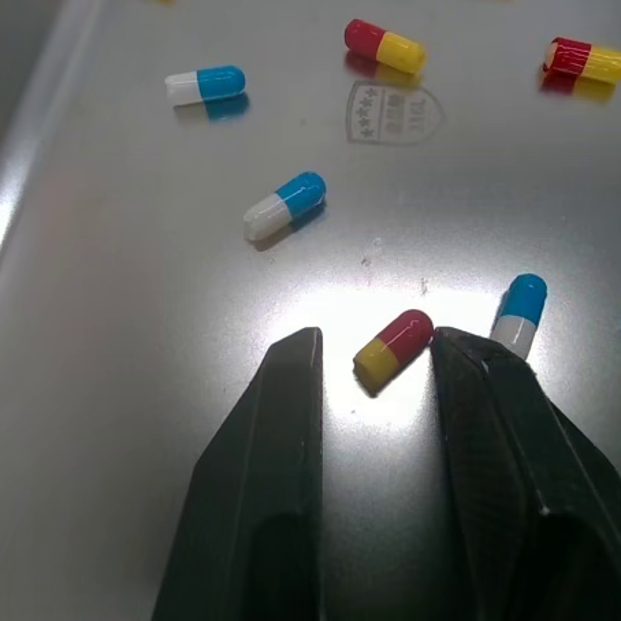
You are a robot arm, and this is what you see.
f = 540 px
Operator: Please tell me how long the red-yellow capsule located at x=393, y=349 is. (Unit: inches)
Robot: 0.7 inches
